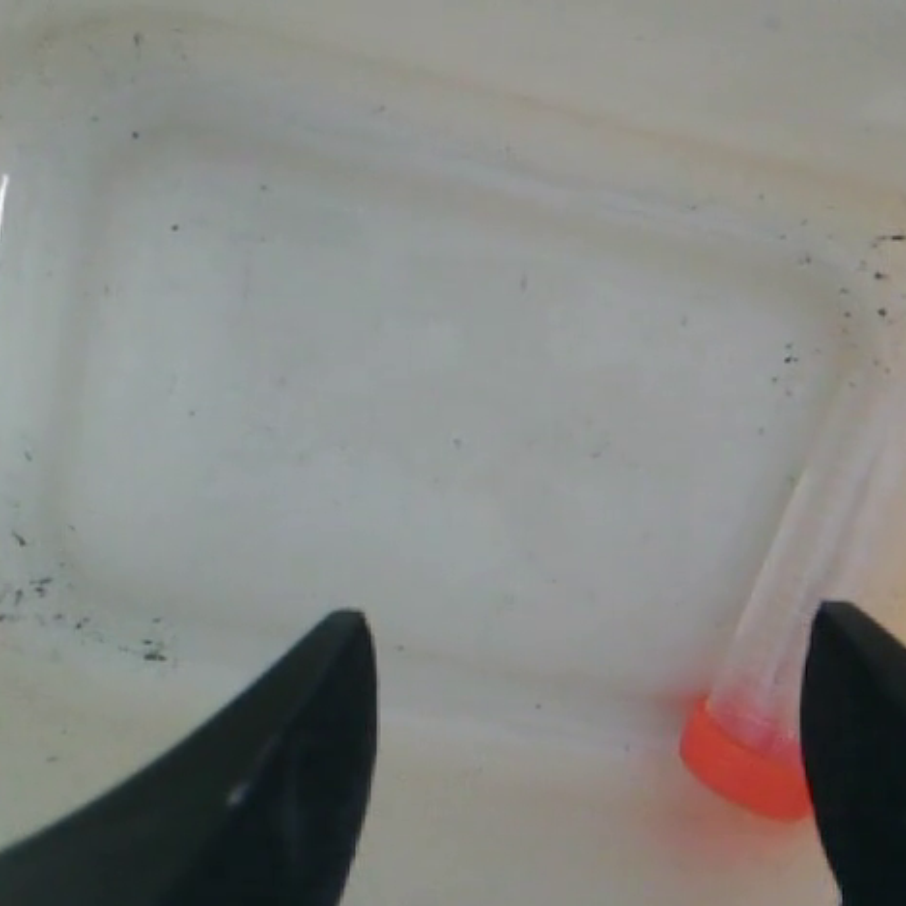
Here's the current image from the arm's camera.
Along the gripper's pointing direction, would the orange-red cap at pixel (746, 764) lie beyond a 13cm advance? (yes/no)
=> No.
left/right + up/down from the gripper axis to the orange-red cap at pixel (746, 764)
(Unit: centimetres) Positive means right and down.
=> [3.9, 8.8]
